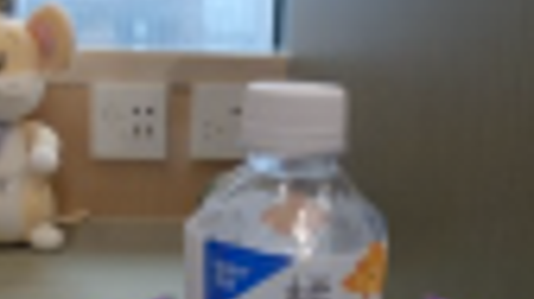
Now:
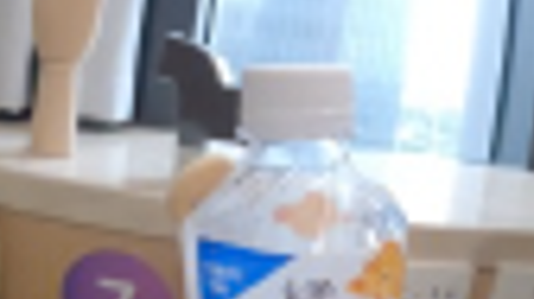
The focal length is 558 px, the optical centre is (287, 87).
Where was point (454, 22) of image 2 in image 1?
out of view
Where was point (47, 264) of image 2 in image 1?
out of view
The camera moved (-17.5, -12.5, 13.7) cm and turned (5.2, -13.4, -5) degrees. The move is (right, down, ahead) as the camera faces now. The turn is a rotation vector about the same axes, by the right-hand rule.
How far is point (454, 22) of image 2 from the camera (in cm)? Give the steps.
In image 1: out of view, so can't triangulate
Estimated depth ≈ 119.7 cm
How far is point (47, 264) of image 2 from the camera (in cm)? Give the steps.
In image 1: out of view, so can't triangulate
Estimated depth ≈ 50.0 cm
